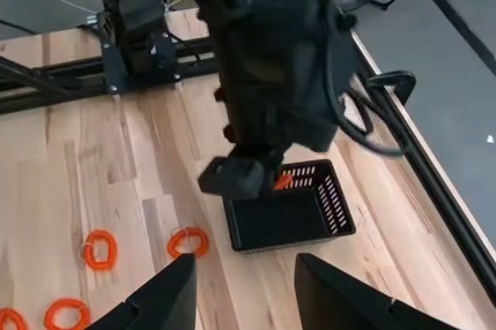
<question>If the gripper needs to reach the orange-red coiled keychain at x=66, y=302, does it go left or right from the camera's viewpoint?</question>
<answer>Left</answer>
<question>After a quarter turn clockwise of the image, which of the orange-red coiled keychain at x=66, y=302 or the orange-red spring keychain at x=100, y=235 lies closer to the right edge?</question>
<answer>The orange-red spring keychain</answer>
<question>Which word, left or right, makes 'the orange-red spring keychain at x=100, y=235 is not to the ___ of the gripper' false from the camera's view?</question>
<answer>Left</answer>
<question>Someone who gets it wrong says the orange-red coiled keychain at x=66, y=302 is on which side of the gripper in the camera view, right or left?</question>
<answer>Right</answer>
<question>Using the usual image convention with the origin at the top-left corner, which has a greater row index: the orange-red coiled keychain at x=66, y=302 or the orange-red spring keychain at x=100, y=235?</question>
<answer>The orange-red coiled keychain</answer>
